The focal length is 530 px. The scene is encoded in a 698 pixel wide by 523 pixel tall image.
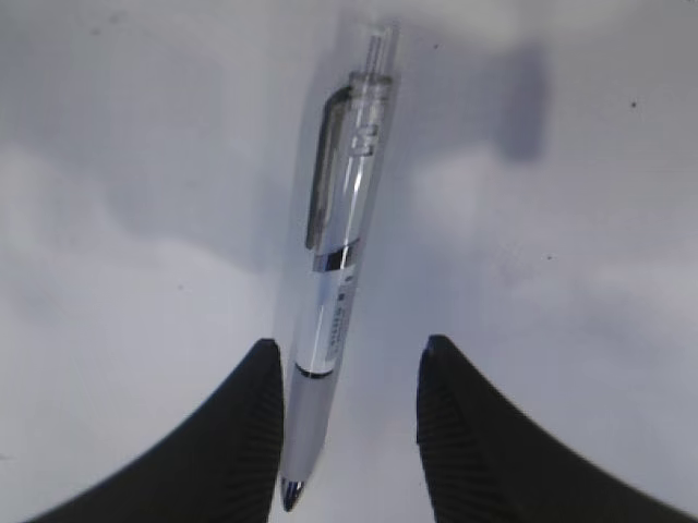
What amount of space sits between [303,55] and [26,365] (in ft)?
0.426

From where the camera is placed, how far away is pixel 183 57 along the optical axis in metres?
0.137

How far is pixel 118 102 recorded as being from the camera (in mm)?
141

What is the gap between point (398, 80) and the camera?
137mm

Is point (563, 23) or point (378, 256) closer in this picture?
point (563, 23)

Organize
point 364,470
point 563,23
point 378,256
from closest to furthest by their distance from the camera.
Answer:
point 563,23 < point 378,256 < point 364,470

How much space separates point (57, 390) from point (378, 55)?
0.472 feet

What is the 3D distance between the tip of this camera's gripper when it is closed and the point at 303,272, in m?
0.039

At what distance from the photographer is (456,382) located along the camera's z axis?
94 millimetres

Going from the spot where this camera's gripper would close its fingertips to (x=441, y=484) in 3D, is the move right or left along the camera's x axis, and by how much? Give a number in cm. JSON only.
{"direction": "right", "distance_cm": 1.8}

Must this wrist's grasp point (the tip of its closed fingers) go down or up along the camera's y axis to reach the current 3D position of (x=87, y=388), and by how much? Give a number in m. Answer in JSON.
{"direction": "down", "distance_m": 0.022}

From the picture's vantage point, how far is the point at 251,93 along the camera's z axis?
0.139 metres

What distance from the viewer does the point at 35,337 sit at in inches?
6.56

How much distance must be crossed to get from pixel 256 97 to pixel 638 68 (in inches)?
3.79

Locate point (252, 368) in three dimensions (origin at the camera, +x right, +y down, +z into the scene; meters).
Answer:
(-0.018, 0.024, 0.099)

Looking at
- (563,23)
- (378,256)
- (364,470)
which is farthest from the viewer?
(364,470)

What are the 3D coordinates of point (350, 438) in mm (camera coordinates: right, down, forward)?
(0, 65, 176)

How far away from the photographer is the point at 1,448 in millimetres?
182

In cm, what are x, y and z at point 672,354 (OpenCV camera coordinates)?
(9.5, 3.4, 16.0)

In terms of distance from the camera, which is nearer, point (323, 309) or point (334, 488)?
point (323, 309)

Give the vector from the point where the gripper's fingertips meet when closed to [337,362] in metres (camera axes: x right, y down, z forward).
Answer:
(-0.003, 0.011, 0.039)

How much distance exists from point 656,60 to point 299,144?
9.2cm

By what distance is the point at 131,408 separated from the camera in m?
0.174

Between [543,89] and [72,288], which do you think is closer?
[543,89]

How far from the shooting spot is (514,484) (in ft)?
0.218

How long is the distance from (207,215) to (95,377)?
0.068 m

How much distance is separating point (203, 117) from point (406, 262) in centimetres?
6.8
